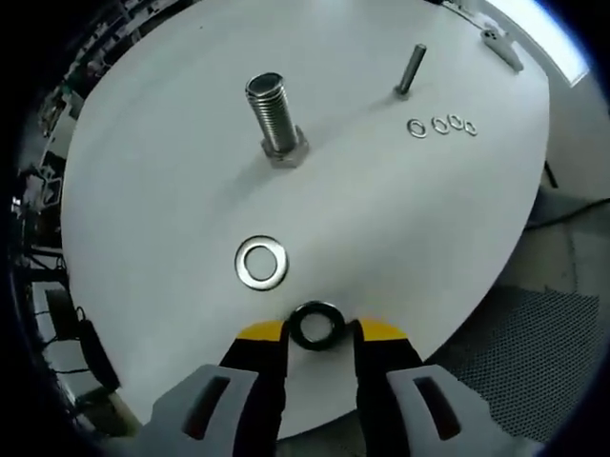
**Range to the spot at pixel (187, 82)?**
15.4 cm.

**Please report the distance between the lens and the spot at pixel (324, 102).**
14.5 cm.

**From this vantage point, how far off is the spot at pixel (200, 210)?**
13.5 cm.

